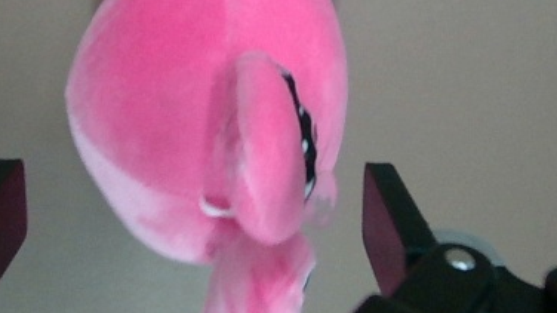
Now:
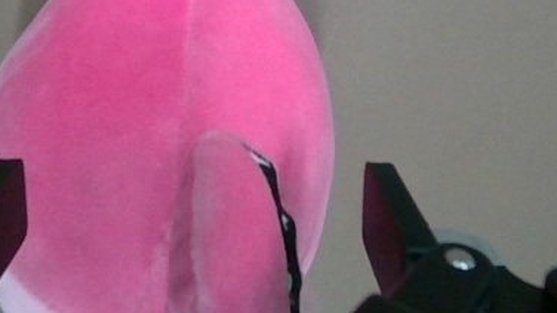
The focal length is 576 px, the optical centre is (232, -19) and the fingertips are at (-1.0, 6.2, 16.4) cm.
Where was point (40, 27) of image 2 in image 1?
out of view
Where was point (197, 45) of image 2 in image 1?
out of view
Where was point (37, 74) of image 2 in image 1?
[120, 30]
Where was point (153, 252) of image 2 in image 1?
[214, 142]
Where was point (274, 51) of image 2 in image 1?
[294, 0]
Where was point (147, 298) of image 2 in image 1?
[212, 173]
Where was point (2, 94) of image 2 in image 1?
[95, 46]
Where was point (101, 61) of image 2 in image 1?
[165, 16]
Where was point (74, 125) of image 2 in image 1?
[151, 62]
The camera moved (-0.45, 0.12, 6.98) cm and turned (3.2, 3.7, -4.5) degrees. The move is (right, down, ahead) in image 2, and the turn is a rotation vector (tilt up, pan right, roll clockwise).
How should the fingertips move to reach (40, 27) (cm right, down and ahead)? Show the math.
Match in image 1: out of view, so can't triangulate
Estimated depth: about 21.7 cm
Right of the camera = (x - centre x) * depth / focal length = (40 - 232) * 21.7 / 576 = -7.2 cm
Down from the camera = (y - centre y) * depth / focal length = (27 - (-19)) * 21.7 / 576 = 1.7 cm
Offset = (right, down, depth) - fingertips = (-7.2, 1.7, 21.7) - (-1.0, 6.2, 16.4) = (-6.2, -4.5, 5.3) cm
Would closing now pinch that exact spot? no
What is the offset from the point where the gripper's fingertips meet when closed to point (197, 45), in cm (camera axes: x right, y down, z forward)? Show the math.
Match in image 1: out of view, so can't triangulate
Estimated depth: about 19.2 cm
Right of the camera = (x - centre x) * depth / focal length = (197 - 232) * 19.2 / 576 = -1.2 cm
Down from the camera = (y - centre y) * depth / focal length = (45 - (-19)) * 19.2 / 576 = 2.1 cm
Offset = (right, down, depth) - fingertips = (-1.2, 2.1, 19.2) - (-1.0, 6.2, 16.4) = (-0.2, -4.1, 2.8) cm
Would closing now pinch that exact spot? no
